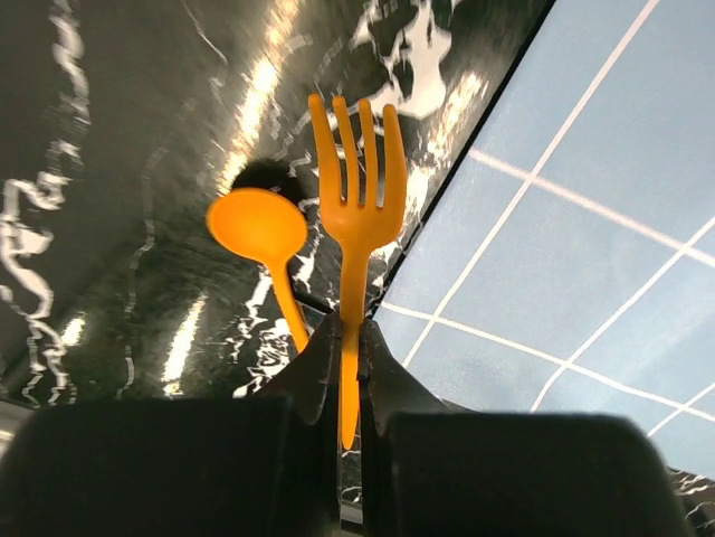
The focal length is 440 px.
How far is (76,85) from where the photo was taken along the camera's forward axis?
0.169m

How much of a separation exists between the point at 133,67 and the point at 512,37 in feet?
0.460

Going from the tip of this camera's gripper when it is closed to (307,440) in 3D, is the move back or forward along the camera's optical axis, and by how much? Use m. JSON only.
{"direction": "back", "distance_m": 0.104}

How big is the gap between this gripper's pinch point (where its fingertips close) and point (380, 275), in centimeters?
6.7

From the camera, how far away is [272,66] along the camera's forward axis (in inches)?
6.34

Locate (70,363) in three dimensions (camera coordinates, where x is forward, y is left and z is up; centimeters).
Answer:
(26.3, 17.6, -5.5)

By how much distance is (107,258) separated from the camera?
0.216m

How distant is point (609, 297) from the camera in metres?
0.210

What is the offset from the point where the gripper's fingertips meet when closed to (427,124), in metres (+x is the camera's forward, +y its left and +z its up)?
(0.020, -0.029, 0.077)

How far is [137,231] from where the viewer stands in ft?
0.675

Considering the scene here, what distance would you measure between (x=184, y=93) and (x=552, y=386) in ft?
0.775

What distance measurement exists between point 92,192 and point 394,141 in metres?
0.153

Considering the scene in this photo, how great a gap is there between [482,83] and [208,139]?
0.110m

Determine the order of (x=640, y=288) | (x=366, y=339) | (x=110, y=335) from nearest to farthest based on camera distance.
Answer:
1. (x=366, y=339)
2. (x=640, y=288)
3. (x=110, y=335)

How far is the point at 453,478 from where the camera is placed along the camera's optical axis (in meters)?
0.030

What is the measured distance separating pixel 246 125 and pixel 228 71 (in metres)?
0.021

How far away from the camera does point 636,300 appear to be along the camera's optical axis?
211 mm

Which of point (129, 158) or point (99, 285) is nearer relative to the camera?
point (129, 158)

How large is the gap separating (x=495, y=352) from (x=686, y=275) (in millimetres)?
96

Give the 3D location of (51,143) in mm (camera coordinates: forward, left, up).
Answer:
(183, 131, 55)

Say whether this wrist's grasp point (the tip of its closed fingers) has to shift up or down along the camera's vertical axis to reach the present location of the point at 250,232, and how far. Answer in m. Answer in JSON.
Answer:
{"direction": "up", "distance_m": 0.037}

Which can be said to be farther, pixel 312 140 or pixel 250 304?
pixel 250 304

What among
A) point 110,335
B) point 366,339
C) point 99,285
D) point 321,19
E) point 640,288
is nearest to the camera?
point 366,339

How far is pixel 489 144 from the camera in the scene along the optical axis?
17.1cm

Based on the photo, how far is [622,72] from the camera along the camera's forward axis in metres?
0.154

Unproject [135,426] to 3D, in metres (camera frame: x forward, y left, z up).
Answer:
(0.033, 0.017, -0.012)

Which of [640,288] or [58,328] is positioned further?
[58,328]
